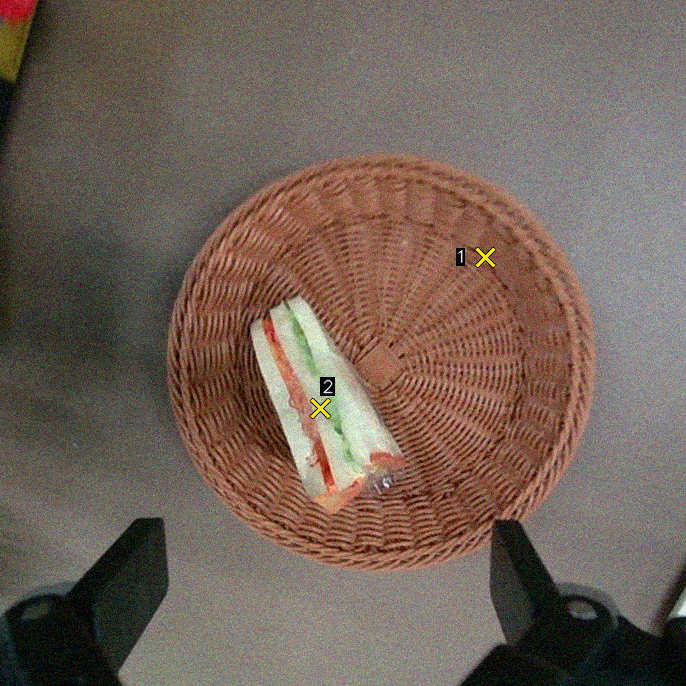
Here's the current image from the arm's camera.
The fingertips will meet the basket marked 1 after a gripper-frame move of 0.094 meters right, 0.078 meters up and 0.253 meters forward.
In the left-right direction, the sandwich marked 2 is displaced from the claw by 0.020 meters left.
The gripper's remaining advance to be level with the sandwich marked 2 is 0.182 meters.
